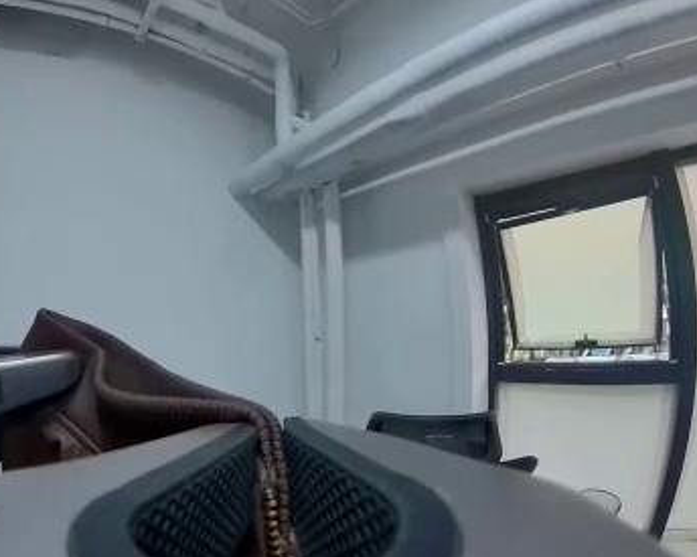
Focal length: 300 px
Q: camera to pixel (1, 154) distance pls
Measure in m.
A: 0.75
Q: Give the depth of pixel (416, 369) relative to the camera. Measure in m.
A: 1.56
Q: What's the camera's distance to pixel (11, 444)? Measure in m.
A: 0.10
Q: Given pixel (258, 381) and pixel (130, 292), return the one closer to the camera.
A: pixel (130, 292)
Q: whats closer to the camera pixel (229, 144) or pixel (511, 183)
A: pixel (511, 183)
Q: Now find how far pixel (229, 144) is from pixel (11, 444). Measure in m.
A: 1.99
